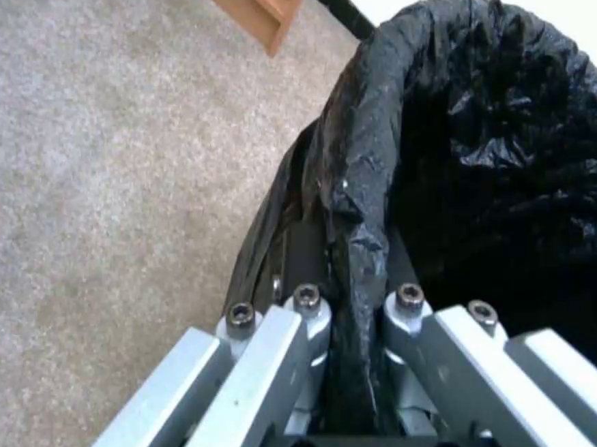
### Which has the larger distance to the camera, the point at (355,84) or the point at (121,1)? Answer in a sentence.
Comparing how far the point at (355,84) and the point at (121,1) are from the camera, the farther is the point at (121,1).

### Pick the nearer of the point at (37,58) and the point at (21,159). Answer in a sentence.
In this photo, of the point at (37,58) and the point at (21,159), the one closer to the camera is the point at (21,159).

### depth of the point at (488,138)
Answer in a sentence.
Along the camera's viewing axis, the point at (488,138) is 18.4 cm out.

### Give me the depth of the point at (176,214). Answer in a sentence.
Relative to the camera, the point at (176,214) sits at a depth of 41.2 cm.

